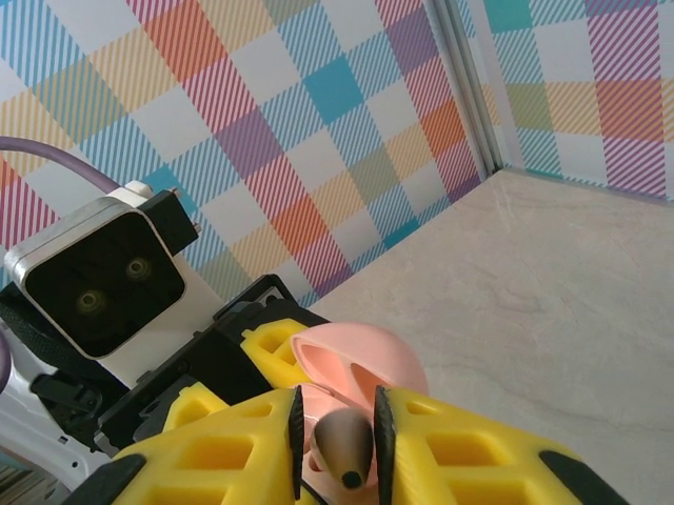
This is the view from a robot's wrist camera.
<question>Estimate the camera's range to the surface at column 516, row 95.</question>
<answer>Roughly 72.5 cm</answer>
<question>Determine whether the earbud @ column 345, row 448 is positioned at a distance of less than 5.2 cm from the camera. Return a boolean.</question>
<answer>False</answer>
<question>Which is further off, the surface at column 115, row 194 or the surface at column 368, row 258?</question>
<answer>The surface at column 368, row 258</answer>
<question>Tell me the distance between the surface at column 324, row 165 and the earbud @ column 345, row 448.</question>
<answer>Roughly 69.2 cm</answer>
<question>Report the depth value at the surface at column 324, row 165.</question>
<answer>Roughly 75.1 cm</answer>
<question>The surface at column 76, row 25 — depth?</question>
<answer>Roughly 54.9 cm</answer>
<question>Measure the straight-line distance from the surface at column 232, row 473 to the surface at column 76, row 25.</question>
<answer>Roughly 68.0 cm</answer>
